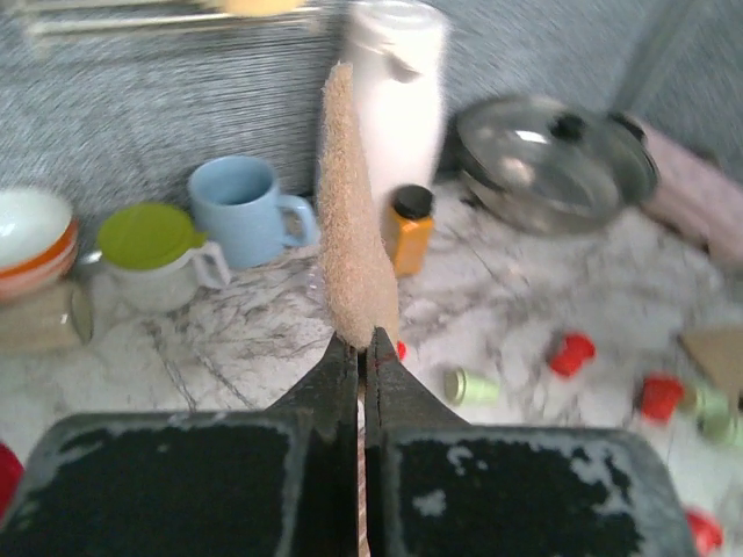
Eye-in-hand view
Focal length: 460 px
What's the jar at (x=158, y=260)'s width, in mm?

I'd estimate 88 mm.

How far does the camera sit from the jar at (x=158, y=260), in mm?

The camera is 406 mm from the jar at (x=158, y=260).

